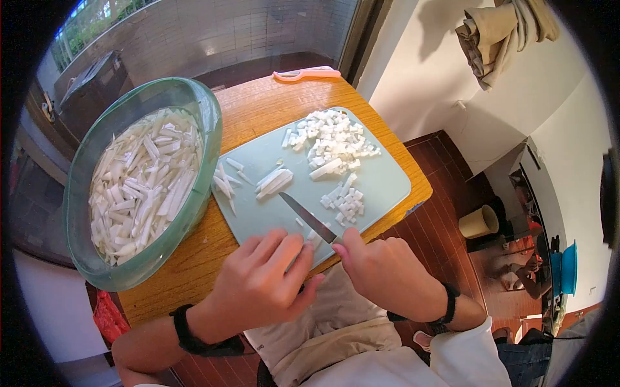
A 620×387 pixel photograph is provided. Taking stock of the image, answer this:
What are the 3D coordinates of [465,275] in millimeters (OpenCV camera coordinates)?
(1171, 584, 1118)

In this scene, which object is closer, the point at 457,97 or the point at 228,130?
the point at 228,130

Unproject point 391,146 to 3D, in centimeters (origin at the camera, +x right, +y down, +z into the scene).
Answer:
(14.8, -10.3, 35.2)

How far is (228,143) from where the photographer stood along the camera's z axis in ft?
0.985

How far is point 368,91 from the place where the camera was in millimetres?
595

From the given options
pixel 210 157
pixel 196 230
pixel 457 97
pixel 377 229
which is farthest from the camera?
pixel 457 97

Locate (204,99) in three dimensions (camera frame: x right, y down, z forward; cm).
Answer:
(-13.2, -12.1, 19.1)

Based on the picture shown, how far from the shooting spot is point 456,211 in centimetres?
132.9

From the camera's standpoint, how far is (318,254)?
25.9 centimetres

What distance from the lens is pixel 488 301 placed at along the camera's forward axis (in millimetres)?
1060

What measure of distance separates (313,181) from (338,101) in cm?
20.2

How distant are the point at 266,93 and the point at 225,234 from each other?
28.6cm

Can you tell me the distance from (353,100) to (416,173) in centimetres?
20.3

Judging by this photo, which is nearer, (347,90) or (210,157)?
(210,157)

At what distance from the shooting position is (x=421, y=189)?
13.00 inches

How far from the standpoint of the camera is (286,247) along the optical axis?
0.616ft

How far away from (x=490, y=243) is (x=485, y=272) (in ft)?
0.855

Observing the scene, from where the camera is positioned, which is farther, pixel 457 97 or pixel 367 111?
pixel 457 97

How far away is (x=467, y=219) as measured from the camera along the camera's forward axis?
113.4 cm

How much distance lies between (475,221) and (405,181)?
1264 millimetres

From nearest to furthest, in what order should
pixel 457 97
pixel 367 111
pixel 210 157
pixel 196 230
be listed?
1. pixel 210 157
2. pixel 196 230
3. pixel 367 111
4. pixel 457 97

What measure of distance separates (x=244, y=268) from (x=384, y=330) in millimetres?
452

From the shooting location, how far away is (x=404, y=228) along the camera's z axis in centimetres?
108.2
